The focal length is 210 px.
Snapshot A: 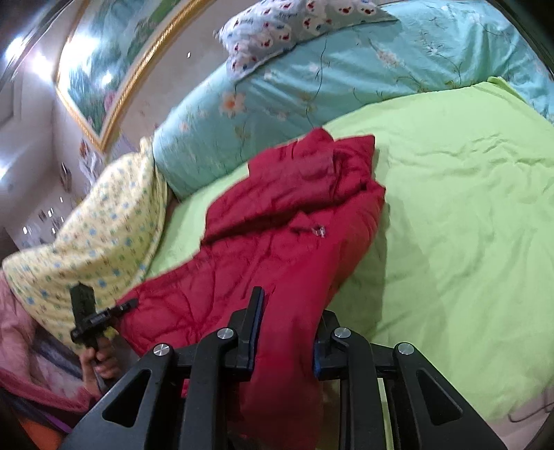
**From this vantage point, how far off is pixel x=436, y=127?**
Its depth is about 0.331m.

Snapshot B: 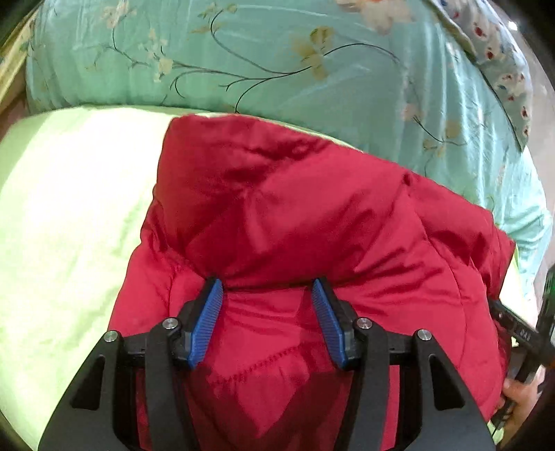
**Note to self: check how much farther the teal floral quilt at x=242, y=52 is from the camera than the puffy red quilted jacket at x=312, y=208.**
0.079m behind.

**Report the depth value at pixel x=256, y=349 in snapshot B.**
Somewhere near 0.097m.

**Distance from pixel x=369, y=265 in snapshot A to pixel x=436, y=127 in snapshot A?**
Somewhere around 0.374m.

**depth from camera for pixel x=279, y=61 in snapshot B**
Looks like 0.191m.

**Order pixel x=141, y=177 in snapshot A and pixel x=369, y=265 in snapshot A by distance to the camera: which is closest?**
pixel x=369, y=265 in snapshot A

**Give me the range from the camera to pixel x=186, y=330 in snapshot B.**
The camera is 0.071m from pixel x=186, y=330 in snapshot B.

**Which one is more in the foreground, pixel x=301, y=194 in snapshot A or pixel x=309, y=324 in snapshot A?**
Pixel x=309, y=324 in snapshot A is nearer.

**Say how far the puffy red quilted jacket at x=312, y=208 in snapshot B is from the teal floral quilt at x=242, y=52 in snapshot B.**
About 0.210m apart.

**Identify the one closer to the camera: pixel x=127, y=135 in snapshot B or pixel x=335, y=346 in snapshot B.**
Pixel x=335, y=346 in snapshot B sits closer.

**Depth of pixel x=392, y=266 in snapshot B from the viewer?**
The camera is 0.111m from pixel x=392, y=266 in snapshot B.

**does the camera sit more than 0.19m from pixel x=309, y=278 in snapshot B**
no

